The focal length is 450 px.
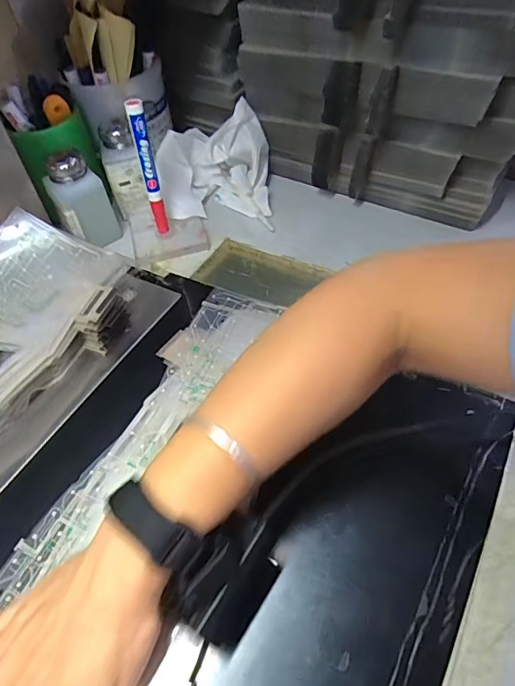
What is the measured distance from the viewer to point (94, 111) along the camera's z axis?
50.7 cm

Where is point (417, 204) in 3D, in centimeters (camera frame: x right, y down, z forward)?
(18.0, -15.6, 50.7)

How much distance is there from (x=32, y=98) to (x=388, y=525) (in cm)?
56.8

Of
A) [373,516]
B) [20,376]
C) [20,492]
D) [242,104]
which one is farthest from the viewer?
[242,104]

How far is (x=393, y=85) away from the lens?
41.0 cm

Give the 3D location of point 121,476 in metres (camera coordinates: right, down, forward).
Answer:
(-0.100, 0.098, 0.332)

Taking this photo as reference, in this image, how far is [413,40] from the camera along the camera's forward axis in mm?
396

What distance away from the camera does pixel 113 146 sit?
506 millimetres

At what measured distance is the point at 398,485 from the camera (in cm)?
32.5

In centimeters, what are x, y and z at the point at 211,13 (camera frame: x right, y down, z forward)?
(-4.9, -35.1, 48.0)

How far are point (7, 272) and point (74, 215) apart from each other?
9.3 centimetres

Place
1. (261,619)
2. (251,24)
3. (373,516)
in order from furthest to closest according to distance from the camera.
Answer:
(251,24) > (373,516) > (261,619)

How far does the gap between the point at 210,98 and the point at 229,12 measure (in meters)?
0.103

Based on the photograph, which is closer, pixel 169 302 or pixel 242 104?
pixel 169 302

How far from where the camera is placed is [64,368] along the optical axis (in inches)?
16.09

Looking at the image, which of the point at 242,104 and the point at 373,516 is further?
the point at 242,104

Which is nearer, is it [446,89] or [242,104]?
[446,89]

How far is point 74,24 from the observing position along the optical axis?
464 mm

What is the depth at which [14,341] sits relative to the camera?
40.3cm

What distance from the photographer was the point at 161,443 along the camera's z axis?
349 mm

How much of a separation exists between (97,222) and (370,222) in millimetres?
318

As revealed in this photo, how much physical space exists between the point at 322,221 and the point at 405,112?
0.146 meters

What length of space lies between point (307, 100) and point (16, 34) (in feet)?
1.060
